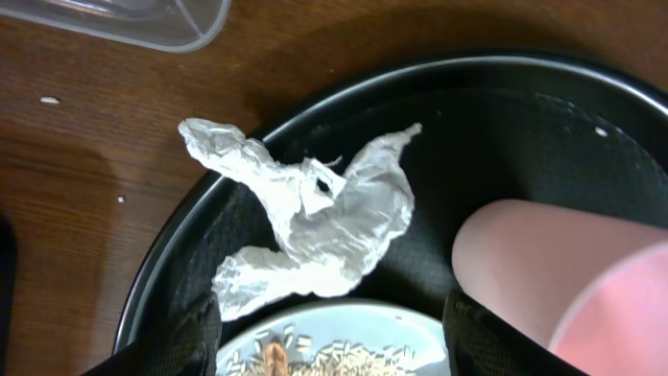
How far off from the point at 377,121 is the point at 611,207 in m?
0.146

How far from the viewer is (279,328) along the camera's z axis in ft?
0.570

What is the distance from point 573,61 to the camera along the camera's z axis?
152 millimetres

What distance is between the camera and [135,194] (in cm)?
16.0

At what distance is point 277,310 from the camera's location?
0.175m

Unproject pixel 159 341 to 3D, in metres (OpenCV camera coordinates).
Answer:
(-0.035, 0.030, 0.066)

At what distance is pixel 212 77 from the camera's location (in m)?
0.153

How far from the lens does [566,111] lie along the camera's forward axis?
0.569 ft

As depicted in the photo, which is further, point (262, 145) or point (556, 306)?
point (262, 145)

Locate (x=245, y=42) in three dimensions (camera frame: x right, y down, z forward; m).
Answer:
(-0.040, -0.066, 0.152)

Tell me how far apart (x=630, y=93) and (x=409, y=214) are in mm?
119

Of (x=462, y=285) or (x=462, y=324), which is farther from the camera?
(x=462, y=285)

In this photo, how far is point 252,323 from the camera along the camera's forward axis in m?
0.174

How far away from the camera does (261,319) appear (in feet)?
0.571

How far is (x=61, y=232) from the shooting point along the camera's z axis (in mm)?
159

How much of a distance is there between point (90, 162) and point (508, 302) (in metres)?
0.187

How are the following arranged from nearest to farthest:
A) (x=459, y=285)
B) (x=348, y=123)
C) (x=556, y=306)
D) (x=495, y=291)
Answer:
(x=556, y=306) < (x=495, y=291) < (x=348, y=123) < (x=459, y=285)

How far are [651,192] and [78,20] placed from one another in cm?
30.2

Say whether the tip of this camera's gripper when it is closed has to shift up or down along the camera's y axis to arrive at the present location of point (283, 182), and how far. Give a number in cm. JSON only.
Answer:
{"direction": "up", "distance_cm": 3.6}

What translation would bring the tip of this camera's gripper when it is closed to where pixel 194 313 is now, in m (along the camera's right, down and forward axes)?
(-0.032, -0.005, -0.016)

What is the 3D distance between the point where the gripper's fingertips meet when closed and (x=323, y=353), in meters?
0.101

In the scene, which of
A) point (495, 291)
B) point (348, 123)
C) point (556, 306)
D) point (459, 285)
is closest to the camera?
point (556, 306)

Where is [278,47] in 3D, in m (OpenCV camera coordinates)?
(-0.026, -0.064, 0.154)

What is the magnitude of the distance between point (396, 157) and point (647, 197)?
0.156m

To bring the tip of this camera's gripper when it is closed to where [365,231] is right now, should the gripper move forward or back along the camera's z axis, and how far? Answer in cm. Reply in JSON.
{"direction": "forward", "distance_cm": 5.6}

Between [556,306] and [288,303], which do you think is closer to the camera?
[556,306]

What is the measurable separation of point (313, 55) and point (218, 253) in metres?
0.106
